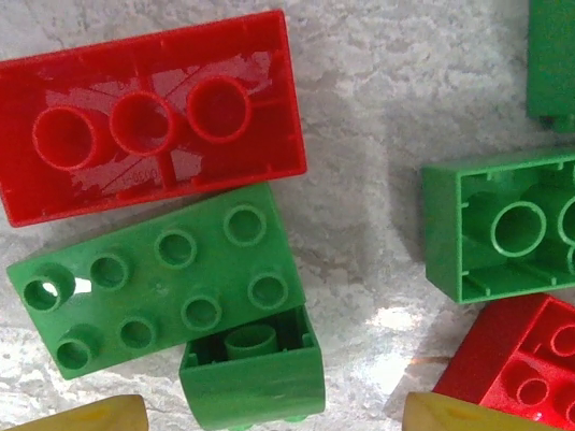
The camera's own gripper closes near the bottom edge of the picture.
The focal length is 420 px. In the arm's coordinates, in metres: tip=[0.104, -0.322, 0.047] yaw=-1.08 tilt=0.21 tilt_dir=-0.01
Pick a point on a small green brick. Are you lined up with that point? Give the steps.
Small green brick: at (252, 370)
Going straight down, the gripper lands at: (271, 406)
Offset right in the picture ≈ -0.005 m
Offset up in the picture ≈ 0.010 m
Picture right, in the arm's axes = (cos(yaw), sin(yaw)) = (cos(-1.08), sin(-1.08)) = (0.471, -0.882)
Picture up, in the arm's axes = (-sin(yaw), cos(yaw)) = (0.882, 0.471)
Move = offset right × picture right + offset up × picture up = -0.005 × (0.471, -0.882) + 0.010 × (0.882, 0.471) = (0.006, 0.009) m
Goal = tip + move = (0.104, -0.322) + (0.006, 0.009) = (0.110, -0.313) m
Length of the move = √(0.006² + 0.009²) = 0.011 m
Lined up (within 0.02 m)? 0.011 < 0.02, so yes
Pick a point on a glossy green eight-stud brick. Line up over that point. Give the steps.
Glossy green eight-stud brick: at (156, 276)
Going straight down, the gripper lands at: (271, 406)
Offset right in the picture ≈ -0.025 m
Offset up in the picture ≈ 0.029 m
Picture right, in the arm's axes = (cos(yaw), sin(yaw)) = (cos(-1.08), sin(-1.08)) = (0.471, -0.882)
Picture up, in the arm's axes = (-sin(yaw), cos(yaw)) = (0.882, 0.471)
Move = offset right × picture right + offset up × picture up = -0.025 × (0.471, -0.882) + 0.029 × (0.882, 0.471) = (0.014, 0.036) m
Goal = tip + move = (0.104, -0.322) + (0.014, 0.036) = (0.118, -0.286) m
Length of the move = √(0.014² + 0.036²) = 0.039 m
Lined up already (within 0.02 m)? 0.039 ≥ 0.02, so no
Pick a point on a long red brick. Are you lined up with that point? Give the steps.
Long red brick: at (133, 118)
Going straight down, the gripper lands at: (271, 406)
Offset right in the picture ≈ -0.028 m
Offset up in the picture ≈ 0.064 m
Picture right, in the arm's axes = (cos(yaw), sin(yaw)) = (cos(-1.08), sin(-1.08)) = (0.471, -0.882)
Picture up, in the arm's axes = (-sin(yaw), cos(yaw)) = (0.882, 0.471)
Move = offset right × picture right + offset up × picture up = -0.028 × (0.471, -0.882) + 0.064 × (0.882, 0.471) = (0.043, 0.055) m
Goal = tip + move = (0.104, -0.322) + (0.043, 0.055) = (0.147, -0.267) m
Length of the move = √(0.043² + 0.055²) = 0.070 m
Lined up (within 0.02 m)? 0.070 ≥ 0.02, so no
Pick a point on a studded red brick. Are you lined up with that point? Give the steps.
Studded red brick: at (531, 360)
Going straight down, the gripper lands at: (271, 406)
Offset right in the picture ≈ 0.070 m
Offset up in the picture ≈ 0.002 m
Picture right, in the arm's axes = (cos(yaw), sin(yaw)) = (cos(-1.08), sin(-1.08)) = (0.471, -0.882)
Picture up, in the arm's axes = (-sin(yaw), cos(yaw)) = (0.882, 0.471)
Move = offset right × picture right + offset up × picture up = 0.070 × (0.471, -0.882) + 0.002 × (0.882, 0.471) = (0.035, -0.061) m
Goal = tip + move = (0.104, -0.322) + (0.035, -0.061) = (0.139, -0.383) m
Length of the move = √(0.035² + (-0.061)²) = 0.070 m
Lined up (within 0.02 m)? 0.070 ≥ 0.02, so no
